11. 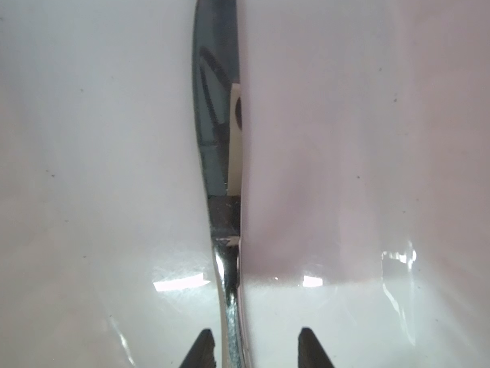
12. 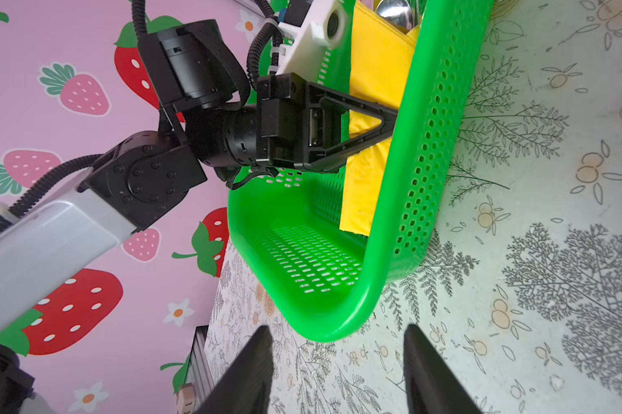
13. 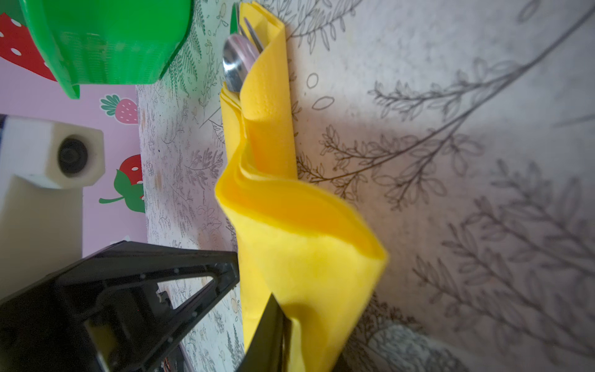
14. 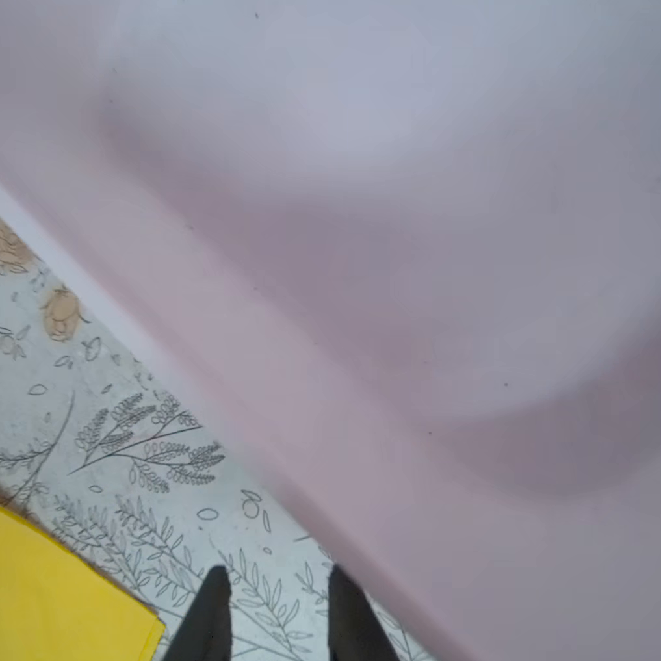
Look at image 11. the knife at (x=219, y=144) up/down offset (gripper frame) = Up: 2.3 inches
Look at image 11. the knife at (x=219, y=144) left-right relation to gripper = Left
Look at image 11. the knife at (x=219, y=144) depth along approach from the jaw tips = 1.1 inches
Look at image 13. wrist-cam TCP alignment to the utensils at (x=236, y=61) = Left: 1.0 inches, then up: 3.6 inches
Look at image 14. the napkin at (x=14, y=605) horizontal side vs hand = Left
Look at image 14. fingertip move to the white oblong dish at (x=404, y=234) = Right: 1.6 inches, then up: 2.2 inches, then forward: 2.8 inches
